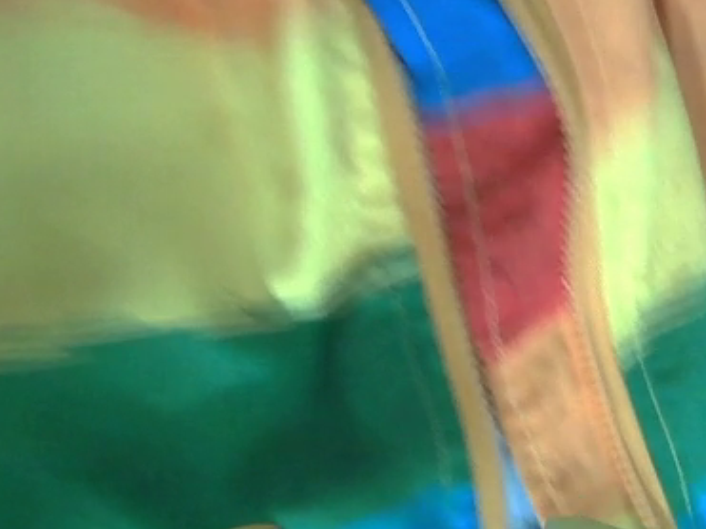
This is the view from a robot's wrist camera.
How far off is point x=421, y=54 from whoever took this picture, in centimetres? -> 15.7 cm.
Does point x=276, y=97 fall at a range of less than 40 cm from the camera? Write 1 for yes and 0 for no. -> 1
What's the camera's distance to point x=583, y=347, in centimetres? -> 18.3 cm.
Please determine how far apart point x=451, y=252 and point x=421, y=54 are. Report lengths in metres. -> 0.043 m.
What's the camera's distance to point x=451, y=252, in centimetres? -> 16.7 cm.
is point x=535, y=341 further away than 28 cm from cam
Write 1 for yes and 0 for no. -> 0
